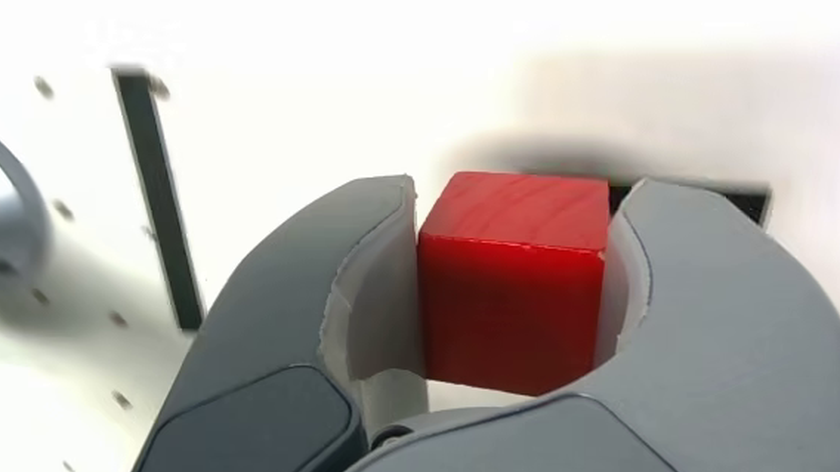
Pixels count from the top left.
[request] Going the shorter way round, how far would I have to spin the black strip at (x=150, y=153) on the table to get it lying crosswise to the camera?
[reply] 88 degrees
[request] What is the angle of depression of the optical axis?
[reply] 61 degrees
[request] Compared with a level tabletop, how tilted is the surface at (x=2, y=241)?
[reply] 35 degrees
